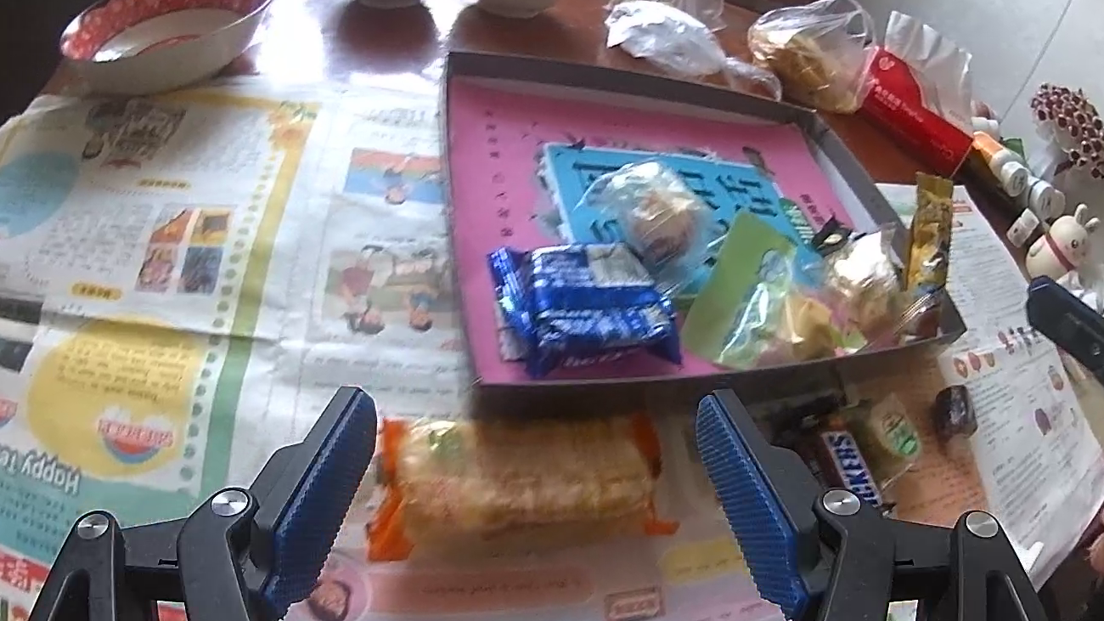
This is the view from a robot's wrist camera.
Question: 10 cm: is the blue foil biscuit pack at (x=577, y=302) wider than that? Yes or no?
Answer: no

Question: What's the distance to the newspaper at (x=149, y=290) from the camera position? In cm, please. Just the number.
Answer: 18.7

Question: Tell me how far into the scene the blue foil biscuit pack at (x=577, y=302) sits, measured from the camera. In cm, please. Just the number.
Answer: 20.2

